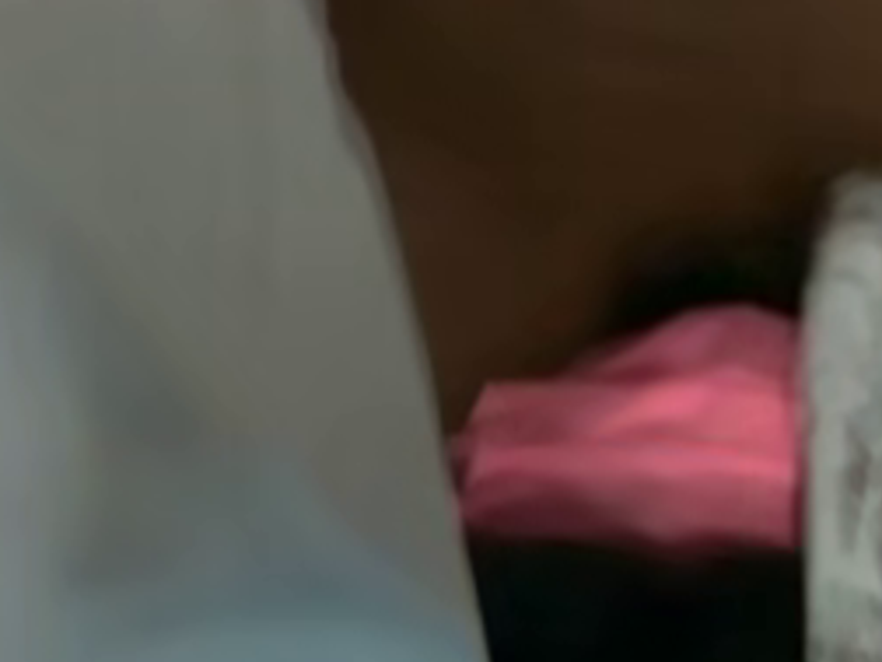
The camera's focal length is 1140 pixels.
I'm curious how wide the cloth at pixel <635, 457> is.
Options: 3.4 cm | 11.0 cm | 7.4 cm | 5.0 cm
11.0 cm
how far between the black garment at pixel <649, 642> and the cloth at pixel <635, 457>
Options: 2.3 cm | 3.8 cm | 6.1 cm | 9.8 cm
6.1 cm
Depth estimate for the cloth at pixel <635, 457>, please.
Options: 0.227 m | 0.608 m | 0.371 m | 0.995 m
0.371 m
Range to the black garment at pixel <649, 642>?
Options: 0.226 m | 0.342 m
0.342 m
